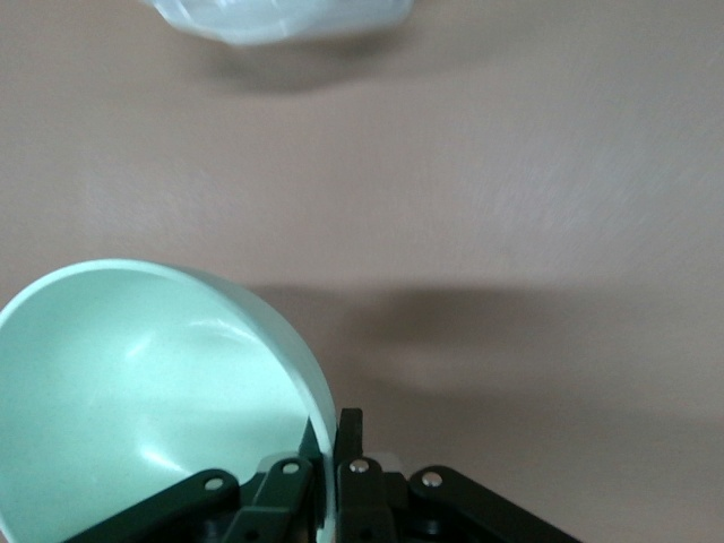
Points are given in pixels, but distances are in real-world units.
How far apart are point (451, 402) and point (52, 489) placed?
170 millimetres

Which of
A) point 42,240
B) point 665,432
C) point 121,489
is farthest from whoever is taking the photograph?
point 42,240

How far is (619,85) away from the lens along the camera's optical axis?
0.629 ft

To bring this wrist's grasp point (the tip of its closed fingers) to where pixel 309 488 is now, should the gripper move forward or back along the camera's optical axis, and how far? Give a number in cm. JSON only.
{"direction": "back", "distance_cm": 5.4}

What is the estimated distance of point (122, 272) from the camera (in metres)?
0.140

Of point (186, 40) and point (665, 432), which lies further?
point (186, 40)

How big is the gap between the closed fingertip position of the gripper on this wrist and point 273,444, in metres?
0.030

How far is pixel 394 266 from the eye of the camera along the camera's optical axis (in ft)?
0.748

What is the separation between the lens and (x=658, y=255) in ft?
0.625

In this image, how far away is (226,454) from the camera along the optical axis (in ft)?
0.587

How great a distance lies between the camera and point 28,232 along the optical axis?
1.013ft

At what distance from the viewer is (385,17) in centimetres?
21.3

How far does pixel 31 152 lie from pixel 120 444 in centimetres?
24.3

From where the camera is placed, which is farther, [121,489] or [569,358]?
[569,358]

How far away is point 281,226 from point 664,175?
0.188 meters

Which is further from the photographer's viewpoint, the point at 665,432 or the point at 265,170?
the point at 265,170

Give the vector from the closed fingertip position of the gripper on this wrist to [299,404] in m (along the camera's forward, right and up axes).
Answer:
(0.008, -0.015, 0.008)

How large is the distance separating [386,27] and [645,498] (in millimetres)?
258

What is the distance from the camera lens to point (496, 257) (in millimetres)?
212

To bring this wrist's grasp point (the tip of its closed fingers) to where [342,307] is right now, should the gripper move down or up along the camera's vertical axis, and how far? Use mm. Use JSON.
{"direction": "up", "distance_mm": 41}

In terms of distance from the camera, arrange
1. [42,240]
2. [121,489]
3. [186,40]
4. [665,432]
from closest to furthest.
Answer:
[121,489], [665,432], [186,40], [42,240]

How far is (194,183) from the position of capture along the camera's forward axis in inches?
10.42

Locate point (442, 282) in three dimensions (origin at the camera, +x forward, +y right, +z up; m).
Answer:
(0.221, 0.039, -0.004)

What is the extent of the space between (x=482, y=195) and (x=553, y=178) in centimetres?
3.3

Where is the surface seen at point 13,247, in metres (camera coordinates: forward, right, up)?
(0.314, -0.255, 0.019)

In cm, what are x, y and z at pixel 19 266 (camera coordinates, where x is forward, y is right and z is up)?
(31.3, -24.9, 0.5)

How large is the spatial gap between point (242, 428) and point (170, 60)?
22.3 cm
